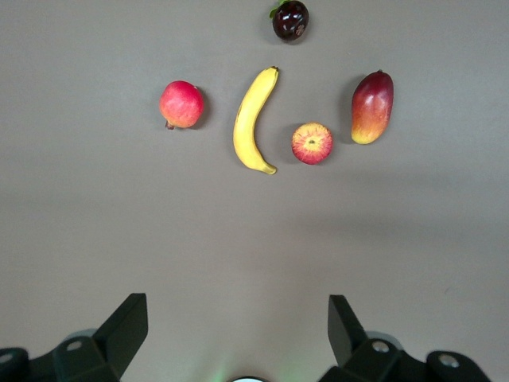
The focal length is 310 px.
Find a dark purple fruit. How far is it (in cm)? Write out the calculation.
Location: (290, 19)
Edge pixels: (273, 20), (308, 20)
Apparent size = 308 - 273 = 35 px
True size ≈ 5.8 cm
Distance from the camera = focal length · true size / apparent size = 310 · 5.8 / 35 = 51.4 cm
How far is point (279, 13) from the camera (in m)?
0.503
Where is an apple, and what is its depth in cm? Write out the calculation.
Location: (312, 138)
Edge pixels: (312, 122), (312, 164)
Apparent size = 164 - 122 = 42 px
True size ≈ 7.1 cm
Distance from the camera = focal length · true size / apparent size = 310 · 7.1 / 42 = 52.4 cm
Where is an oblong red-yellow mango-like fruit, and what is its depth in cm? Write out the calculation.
Location: (374, 95)
Edge pixels: (372, 73), (372, 142)
Apparent size = 142 - 73 = 69 px
True size ≈ 11.3 cm
Distance from the camera = focal length · true size / apparent size = 310 · 11.3 / 69 = 50.8 cm
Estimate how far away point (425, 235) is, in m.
0.604
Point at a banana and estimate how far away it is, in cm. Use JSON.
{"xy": [258, 91], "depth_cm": 53.9}
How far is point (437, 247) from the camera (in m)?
0.607
